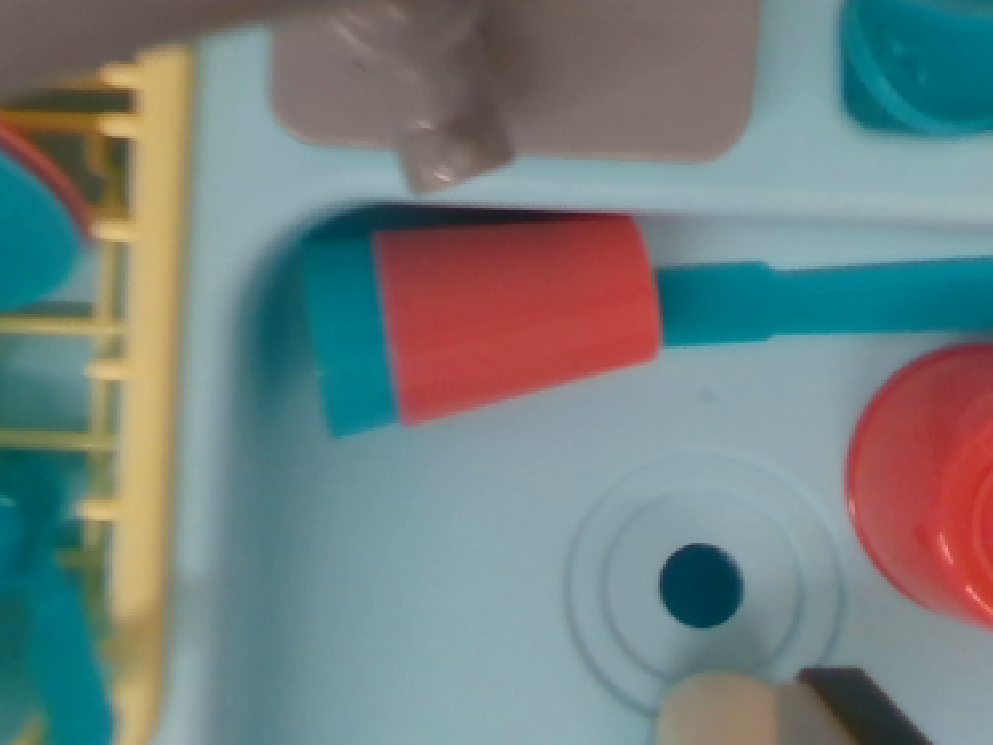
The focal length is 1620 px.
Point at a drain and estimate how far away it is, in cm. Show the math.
Pixel: (701, 581)
Opposite edges: (572, 606), (829, 539)
Span in the image = sqrt((829 - 572)**2 + (606 - 539)**2) = 266 px
True span ~ 5.7 cm
Distance = focal length * true span / span in the image = 1620 * 5.7 / 266 = 34.7 cm
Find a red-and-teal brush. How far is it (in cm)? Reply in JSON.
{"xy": [488, 320], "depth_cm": 31.8}
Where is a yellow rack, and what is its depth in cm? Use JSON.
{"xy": [153, 299], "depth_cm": 28.8}
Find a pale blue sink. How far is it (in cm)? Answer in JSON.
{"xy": [310, 618], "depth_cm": 35.4}
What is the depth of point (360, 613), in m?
0.355
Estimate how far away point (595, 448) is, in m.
0.354
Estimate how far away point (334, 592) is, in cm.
35.4
